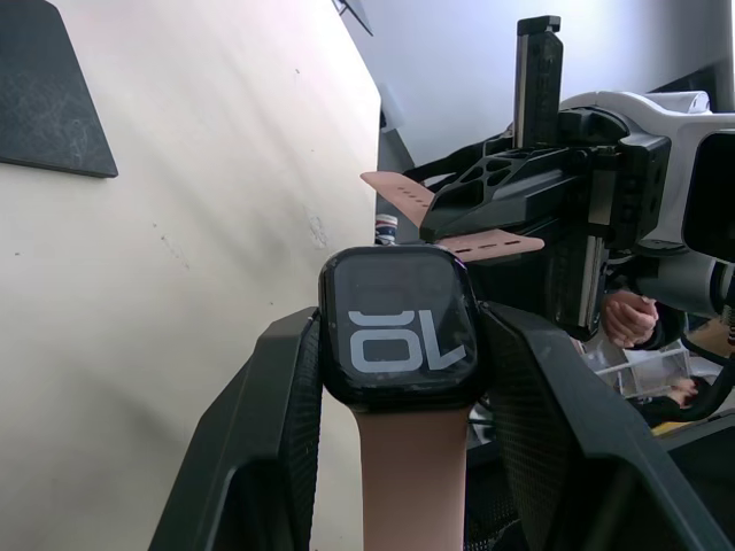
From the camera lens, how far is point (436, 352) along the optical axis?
89 mm

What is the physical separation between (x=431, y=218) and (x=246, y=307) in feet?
0.242

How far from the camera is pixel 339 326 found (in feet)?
0.298

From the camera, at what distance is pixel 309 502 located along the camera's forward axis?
74 mm

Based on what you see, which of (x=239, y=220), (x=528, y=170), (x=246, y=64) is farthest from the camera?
(x=246, y=64)

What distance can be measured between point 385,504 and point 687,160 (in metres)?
0.152

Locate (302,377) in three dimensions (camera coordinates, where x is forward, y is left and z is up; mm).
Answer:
(75, 11, -17)

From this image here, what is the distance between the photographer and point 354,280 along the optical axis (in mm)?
98

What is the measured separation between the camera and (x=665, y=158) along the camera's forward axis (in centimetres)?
15.3

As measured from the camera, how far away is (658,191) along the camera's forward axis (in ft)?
0.507

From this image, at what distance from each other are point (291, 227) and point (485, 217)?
0.366 feet

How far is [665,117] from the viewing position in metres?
0.157

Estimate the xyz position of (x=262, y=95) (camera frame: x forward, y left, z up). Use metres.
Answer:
(0.238, 0.056, 0.095)

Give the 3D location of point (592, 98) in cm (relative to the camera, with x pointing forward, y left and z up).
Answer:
(17.6, -8.9, 6.9)

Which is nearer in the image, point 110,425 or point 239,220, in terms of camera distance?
point 110,425

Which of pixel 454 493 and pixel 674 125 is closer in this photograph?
pixel 454 493

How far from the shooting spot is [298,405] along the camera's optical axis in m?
0.069

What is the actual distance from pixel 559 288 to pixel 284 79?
8.05 inches

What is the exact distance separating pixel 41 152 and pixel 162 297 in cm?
4.6

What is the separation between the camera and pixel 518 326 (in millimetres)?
80

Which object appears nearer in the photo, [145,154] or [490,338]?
[490,338]

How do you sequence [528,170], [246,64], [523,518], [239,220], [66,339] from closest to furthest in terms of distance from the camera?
[523,518] → [66,339] → [528,170] → [239,220] → [246,64]

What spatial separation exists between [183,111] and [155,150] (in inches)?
1.22
